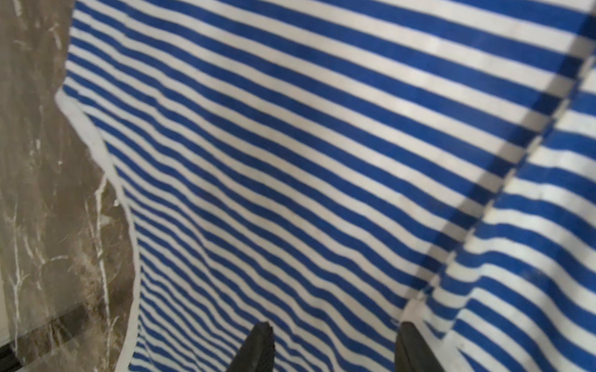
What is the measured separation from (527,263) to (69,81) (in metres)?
0.248

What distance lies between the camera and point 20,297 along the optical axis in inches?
15.29

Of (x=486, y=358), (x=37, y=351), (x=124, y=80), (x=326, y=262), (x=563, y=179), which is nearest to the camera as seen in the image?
(x=563, y=179)

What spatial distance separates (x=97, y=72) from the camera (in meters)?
0.182

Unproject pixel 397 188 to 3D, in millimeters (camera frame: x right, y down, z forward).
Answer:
(35, 1, 99)

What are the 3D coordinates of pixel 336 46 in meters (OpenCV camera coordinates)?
(0.014, -0.045, 0.099)

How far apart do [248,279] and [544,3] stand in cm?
15.0

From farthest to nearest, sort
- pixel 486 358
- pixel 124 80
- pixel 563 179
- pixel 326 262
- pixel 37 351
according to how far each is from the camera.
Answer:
pixel 37 351, pixel 124 80, pixel 326 262, pixel 486 358, pixel 563 179

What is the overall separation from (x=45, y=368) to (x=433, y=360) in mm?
489

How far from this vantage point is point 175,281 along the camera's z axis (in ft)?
0.621

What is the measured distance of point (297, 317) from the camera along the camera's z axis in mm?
140

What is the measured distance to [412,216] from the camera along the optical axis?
0.098 metres

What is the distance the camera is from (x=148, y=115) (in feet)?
0.549

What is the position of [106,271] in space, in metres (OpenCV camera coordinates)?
(-0.141, 0.060, 0.247)

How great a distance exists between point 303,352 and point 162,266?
0.101m

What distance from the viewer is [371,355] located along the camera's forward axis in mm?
119

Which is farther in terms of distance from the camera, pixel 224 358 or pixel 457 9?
pixel 224 358

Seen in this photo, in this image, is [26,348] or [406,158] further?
[26,348]

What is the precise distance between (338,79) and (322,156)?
27 millimetres

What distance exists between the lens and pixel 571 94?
66 mm

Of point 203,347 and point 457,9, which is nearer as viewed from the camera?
point 457,9

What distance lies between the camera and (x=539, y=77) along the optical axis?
2.76 inches
